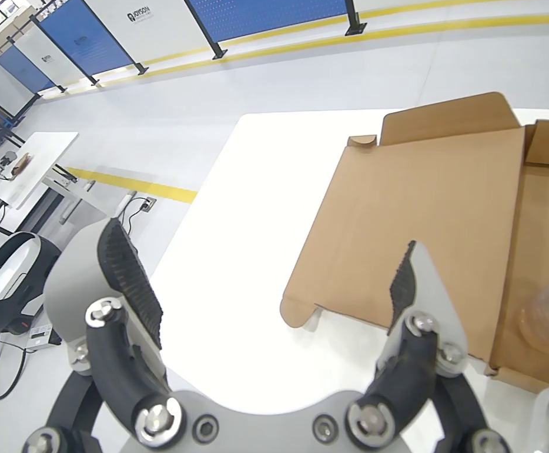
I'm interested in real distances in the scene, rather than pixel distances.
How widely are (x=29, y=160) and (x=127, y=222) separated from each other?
29.65 inches

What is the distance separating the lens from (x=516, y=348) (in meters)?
0.305

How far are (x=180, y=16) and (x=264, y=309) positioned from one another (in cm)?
334.9

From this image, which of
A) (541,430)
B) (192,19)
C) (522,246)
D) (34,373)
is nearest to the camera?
(541,430)

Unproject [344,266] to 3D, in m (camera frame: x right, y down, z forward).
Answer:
(0.105, 0.060, 0.422)

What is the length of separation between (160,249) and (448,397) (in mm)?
1882

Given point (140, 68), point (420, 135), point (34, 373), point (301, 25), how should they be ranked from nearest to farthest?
1. point (420, 135)
2. point (34, 373)
3. point (301, 25)
4. point (140, 68)

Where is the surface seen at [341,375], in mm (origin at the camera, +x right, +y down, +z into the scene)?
(89, 199, 368)

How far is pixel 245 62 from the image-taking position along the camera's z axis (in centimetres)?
256.6

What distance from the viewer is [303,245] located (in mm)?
480

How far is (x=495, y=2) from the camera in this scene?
1.669 metres

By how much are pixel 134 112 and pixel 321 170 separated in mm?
3173

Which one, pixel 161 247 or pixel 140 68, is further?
pixel 140 68

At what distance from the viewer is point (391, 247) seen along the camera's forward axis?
15.56 inches

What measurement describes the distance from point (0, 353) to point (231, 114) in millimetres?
2445

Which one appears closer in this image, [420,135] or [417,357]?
[417,357]

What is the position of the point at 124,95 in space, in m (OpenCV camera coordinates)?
(-1.850, -1.619, 3.419)

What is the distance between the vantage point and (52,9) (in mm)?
3304

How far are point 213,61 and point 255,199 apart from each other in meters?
2.830

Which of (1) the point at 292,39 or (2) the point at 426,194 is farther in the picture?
(1) the point at 292,39

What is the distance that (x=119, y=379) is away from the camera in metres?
0.068

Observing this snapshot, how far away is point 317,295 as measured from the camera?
42.0cm

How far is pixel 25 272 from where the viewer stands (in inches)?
69.36
